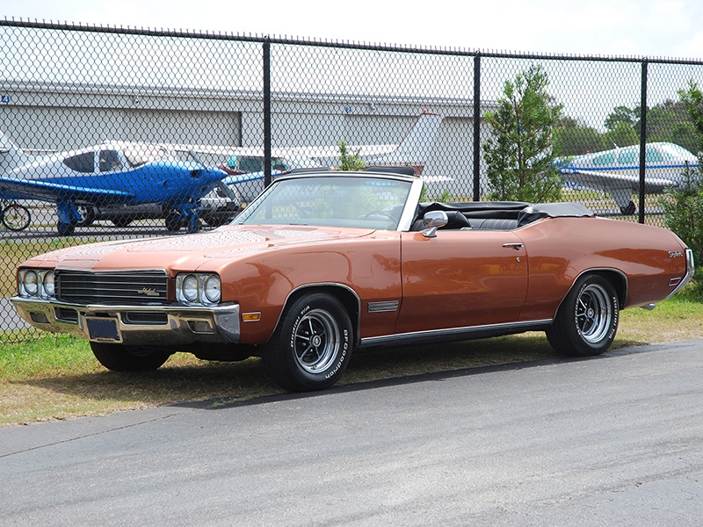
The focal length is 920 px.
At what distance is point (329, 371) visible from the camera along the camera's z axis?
640 cm

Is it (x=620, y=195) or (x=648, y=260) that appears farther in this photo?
(x=620, y=195)

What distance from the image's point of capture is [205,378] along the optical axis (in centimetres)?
700

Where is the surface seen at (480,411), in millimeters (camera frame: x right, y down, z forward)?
(809, 931, 5781)

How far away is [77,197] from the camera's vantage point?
14.7 metres

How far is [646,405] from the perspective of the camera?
5938 millimetres

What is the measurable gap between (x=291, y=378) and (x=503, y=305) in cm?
205

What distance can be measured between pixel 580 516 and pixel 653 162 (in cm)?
1217

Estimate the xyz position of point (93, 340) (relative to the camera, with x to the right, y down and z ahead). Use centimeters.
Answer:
(-176, 52, 627)

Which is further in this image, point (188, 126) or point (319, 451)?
point (188, 126)

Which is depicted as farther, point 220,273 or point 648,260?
point 648,260

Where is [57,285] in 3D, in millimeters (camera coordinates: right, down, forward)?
(-2057, 157, 6438)

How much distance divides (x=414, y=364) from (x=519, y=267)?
1.18 m

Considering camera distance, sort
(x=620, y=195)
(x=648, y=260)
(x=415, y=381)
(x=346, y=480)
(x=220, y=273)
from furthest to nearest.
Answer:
(x=620, y=195) > (x=648, y=260) > (x=415, y=381) > (x=220, y=273) > (x=346, y=480)

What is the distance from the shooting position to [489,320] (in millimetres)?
7344

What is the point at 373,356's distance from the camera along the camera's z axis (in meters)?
8.03

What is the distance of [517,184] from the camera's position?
37.2 feet

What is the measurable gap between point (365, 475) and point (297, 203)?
11.4ft

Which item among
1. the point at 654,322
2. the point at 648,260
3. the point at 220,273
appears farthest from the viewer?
the point at 654,322

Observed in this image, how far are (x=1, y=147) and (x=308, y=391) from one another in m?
14.3

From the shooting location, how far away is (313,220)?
723 cm

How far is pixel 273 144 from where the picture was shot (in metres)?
30.0

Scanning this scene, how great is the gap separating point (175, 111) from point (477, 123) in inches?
476
